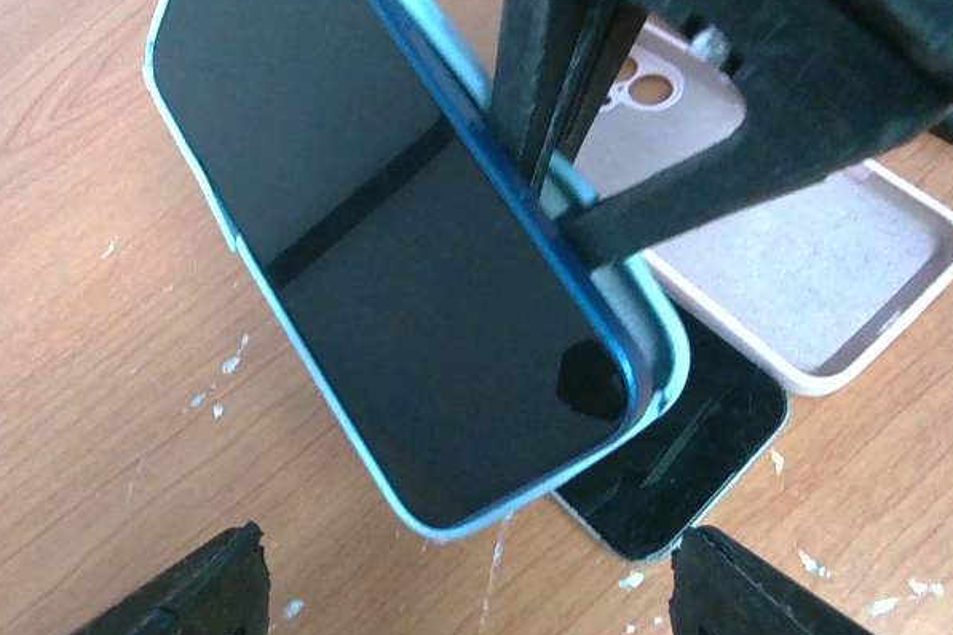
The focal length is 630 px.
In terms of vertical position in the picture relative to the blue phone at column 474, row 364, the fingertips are further down.
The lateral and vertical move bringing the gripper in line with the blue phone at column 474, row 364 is 0.0 in to the right and 0.7 in up.
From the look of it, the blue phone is 4.7 in from the camera.
